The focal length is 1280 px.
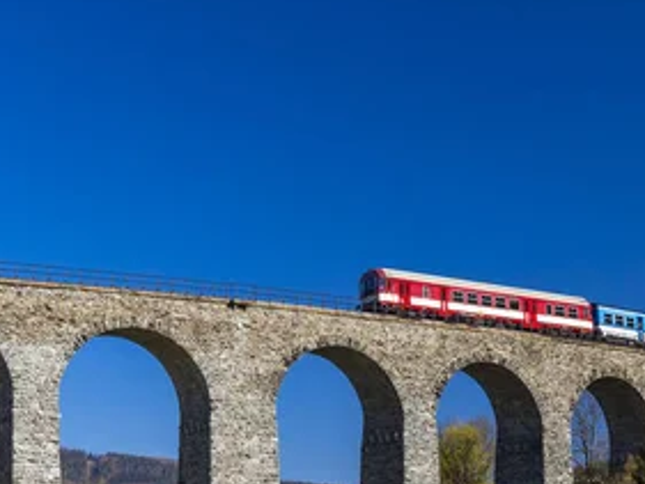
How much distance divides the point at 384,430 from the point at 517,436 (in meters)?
6.65

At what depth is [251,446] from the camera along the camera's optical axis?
3908 cm

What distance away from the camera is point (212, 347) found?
1538 inches

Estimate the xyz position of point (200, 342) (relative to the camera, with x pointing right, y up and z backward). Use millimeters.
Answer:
(-3704, -3077, -38858)

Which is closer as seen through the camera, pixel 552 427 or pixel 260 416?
pixel 260 416

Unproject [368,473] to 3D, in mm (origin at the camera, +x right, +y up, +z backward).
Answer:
(1548, -7893, -43782)

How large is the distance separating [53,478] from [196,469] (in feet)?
17.3

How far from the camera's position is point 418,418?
141 ft

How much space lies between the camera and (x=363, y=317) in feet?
141

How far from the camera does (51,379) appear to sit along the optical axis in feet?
116

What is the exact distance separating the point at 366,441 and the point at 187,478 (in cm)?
752

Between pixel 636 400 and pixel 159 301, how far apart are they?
22.1 meters

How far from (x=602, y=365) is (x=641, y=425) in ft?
13.9

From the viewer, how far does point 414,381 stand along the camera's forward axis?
142 feet

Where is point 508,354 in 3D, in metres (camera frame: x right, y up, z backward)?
(6.62, -4.03, -46.46)

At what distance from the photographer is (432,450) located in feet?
141

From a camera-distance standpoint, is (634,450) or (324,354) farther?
(634,450)

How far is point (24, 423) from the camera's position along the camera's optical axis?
114 feet

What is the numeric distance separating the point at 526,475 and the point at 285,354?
11639mm

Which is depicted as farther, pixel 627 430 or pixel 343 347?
pixel 627 430

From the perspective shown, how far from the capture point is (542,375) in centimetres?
4730
